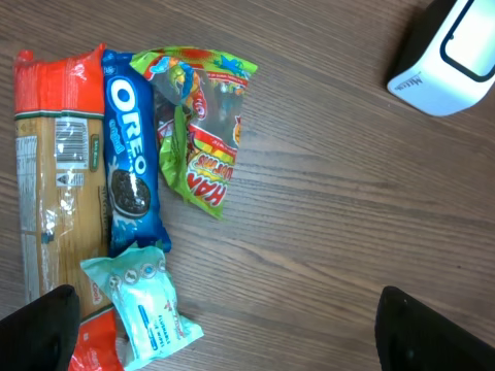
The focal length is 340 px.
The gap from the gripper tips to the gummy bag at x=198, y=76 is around twenty-three centimetres.
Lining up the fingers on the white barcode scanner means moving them twenty-five centimetres right and six centimetres up.
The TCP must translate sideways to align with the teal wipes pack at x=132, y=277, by eight centimetres left.
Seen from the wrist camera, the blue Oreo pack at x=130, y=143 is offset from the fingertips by eight centimetres left.
